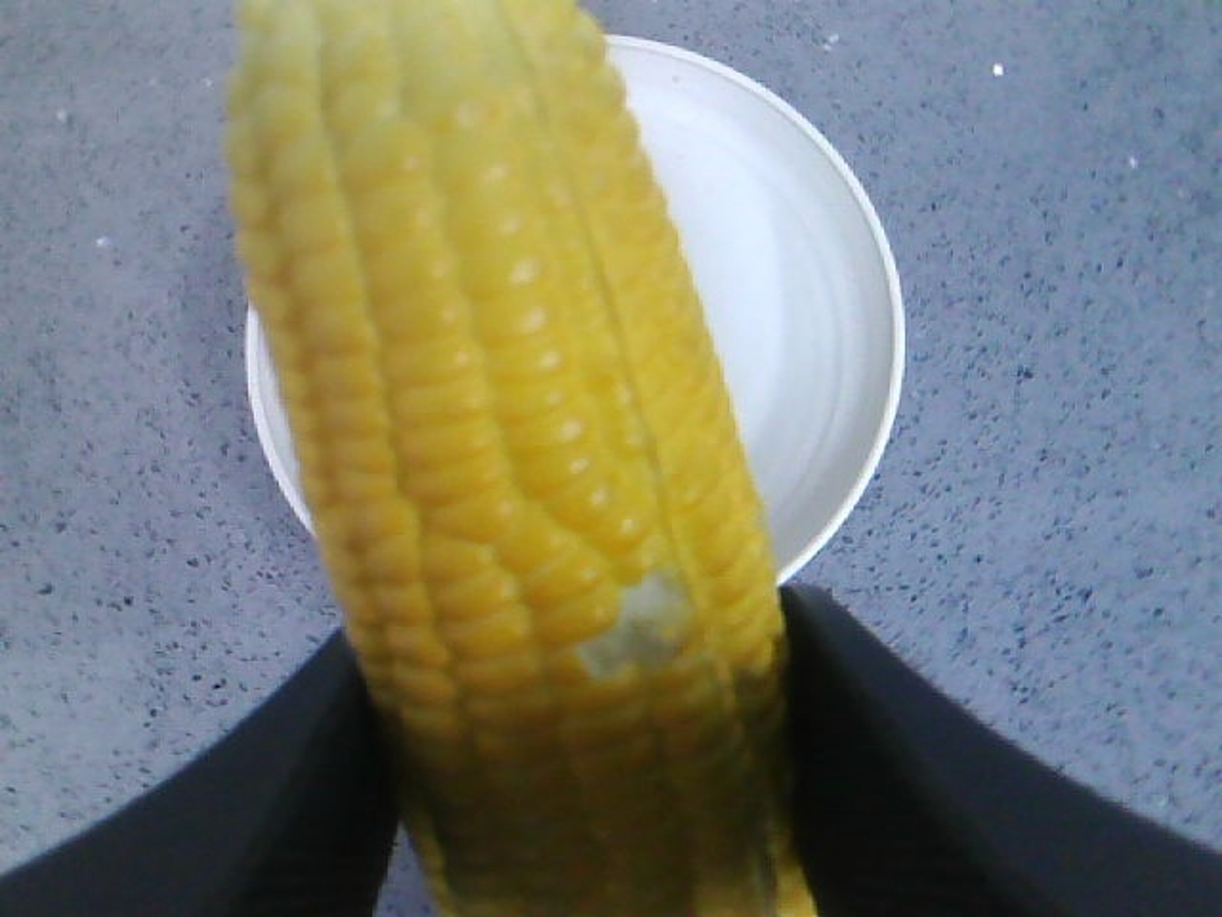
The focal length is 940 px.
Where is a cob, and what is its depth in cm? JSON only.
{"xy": [531, 497], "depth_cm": 8.4}
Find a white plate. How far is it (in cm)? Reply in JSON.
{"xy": [783, 234], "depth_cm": 30.2}
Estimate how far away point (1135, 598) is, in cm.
27.9
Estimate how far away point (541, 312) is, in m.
0.083
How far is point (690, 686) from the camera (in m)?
0.090
